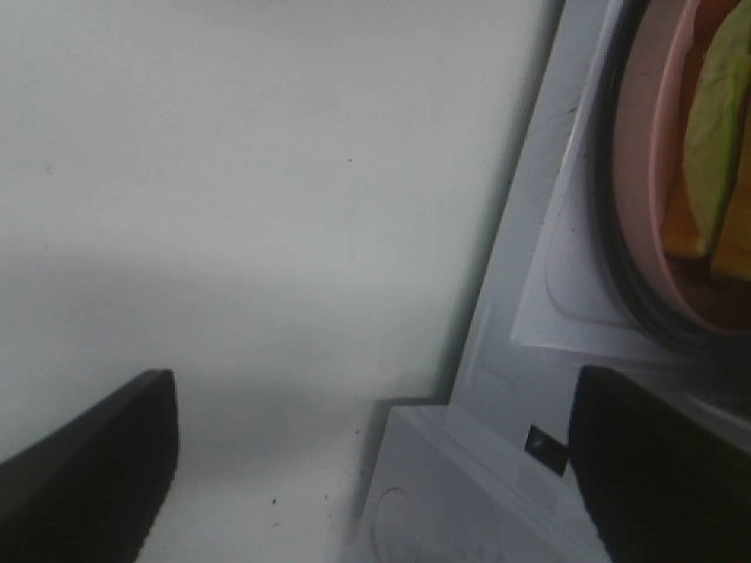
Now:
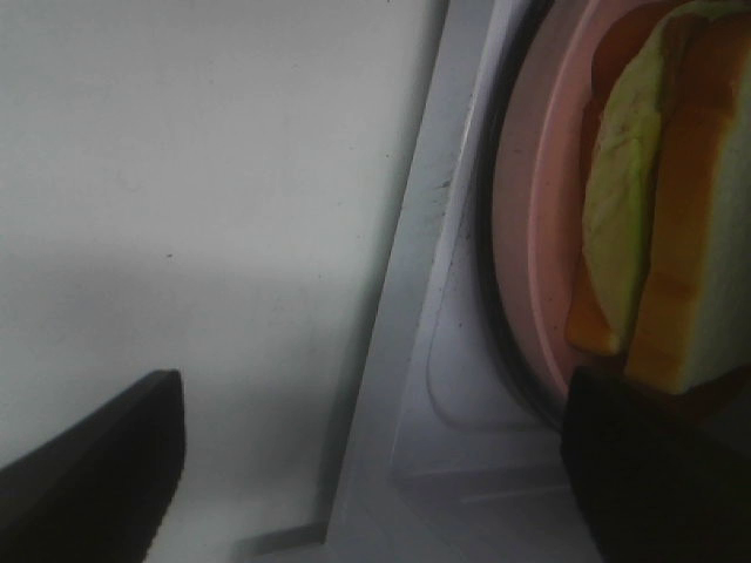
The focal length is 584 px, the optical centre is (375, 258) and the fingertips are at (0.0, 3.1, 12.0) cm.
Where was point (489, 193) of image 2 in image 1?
[611, 115]
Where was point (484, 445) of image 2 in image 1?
[586, 333]
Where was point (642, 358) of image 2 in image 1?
[731, 256]
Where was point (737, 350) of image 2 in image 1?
out of view
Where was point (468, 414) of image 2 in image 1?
[574, 307]
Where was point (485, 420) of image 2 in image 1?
[587, 314]
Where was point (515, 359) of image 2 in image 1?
[616, 263]
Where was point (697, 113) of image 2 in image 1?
out of view
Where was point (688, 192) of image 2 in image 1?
out of view
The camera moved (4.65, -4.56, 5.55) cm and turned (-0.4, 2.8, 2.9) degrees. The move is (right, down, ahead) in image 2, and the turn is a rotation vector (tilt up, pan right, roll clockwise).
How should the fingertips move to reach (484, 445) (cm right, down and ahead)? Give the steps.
Same point in image 1: (586, 333)
Lens distortion: small
Without the rotation = (586, 333) rotated by (0.4, -2.8, -2.9) degrees = (557, 318)
Shift in y = 318 - 445 = -127 px
Pixels from centre = 318 - 258 = 60 px
Depth = (focal length * move down - pixels from centre * move ahead) / shift = (584 * (-4.56) - 60 * 5.55) / (-127) = (-2663.04 - 333) / (-127) = -2996.04 / (-127) = 23.6 cm
Right of the camera = (x - centre x) * depth / focal length = (484 - 375) * 23.6 / 584 = 4.4 cm
Down from the camera = (y - centre y) * depth / focal length = (445 - 258) * 23.6 / 584 = 7.6 cm
Offset = (right, down, depth) - fingertips = (4.4, 7.6, 23.6) - (0.0, 3.1, 12.0) = (4.4, 4.5, 11.6) cm
Between the fingers? no
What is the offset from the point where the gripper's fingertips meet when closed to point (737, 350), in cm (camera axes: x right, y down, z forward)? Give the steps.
Same point in image 1: out of view, so can't triangulate
Depth by eye ≈ 22.3 cm
Right of the camera ≈ 13.6 cm
Down from the camera ≈ 3.5 cm
Offset = (right, down, depth) - fingertips = (13.6, 3.5, 22.3) - (0.0, 3.1, 12.0) = (13.6, 0.4, 10.3) cm
Between the fingers? no
